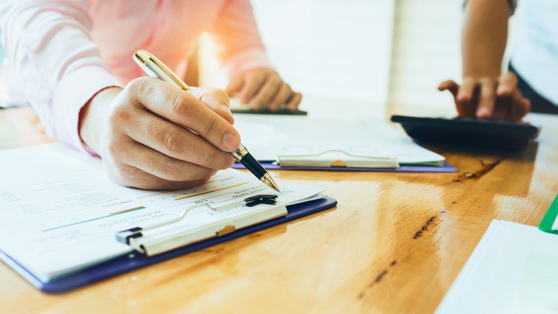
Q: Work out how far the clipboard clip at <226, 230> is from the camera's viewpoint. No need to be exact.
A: Approximately 17 inches.
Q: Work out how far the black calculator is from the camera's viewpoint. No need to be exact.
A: Approximately 28 inches.
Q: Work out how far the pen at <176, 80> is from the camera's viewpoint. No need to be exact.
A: Approximately 19 inches.
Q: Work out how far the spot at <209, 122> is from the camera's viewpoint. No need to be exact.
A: Approximately 18 inches.
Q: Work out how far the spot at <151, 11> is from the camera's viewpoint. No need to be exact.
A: Approximately 32 inches.
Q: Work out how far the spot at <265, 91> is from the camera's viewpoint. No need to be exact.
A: Approximately 35 inches.
